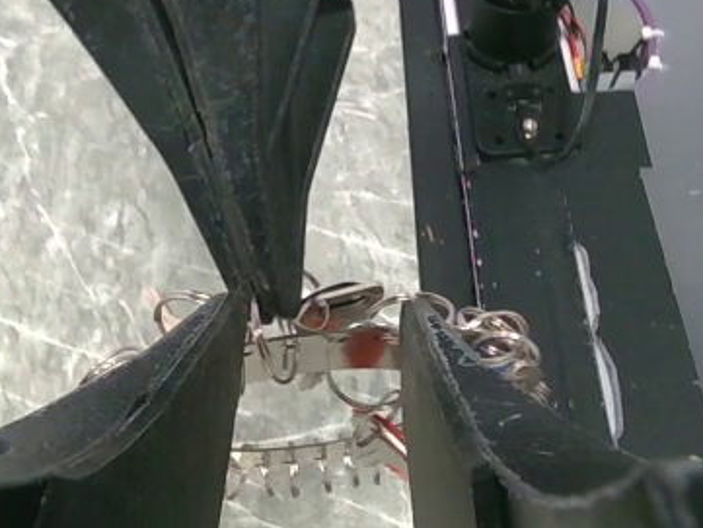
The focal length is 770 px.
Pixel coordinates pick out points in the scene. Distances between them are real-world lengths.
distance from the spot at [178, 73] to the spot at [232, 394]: 2.4 inches
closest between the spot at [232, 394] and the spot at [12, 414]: the spot at [232, 394]
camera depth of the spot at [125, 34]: 5.3 inches
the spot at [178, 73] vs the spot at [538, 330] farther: the spot at [538, 330]
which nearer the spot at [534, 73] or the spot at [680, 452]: the spot at [680, 452]
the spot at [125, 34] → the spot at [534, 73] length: 17.4 inches
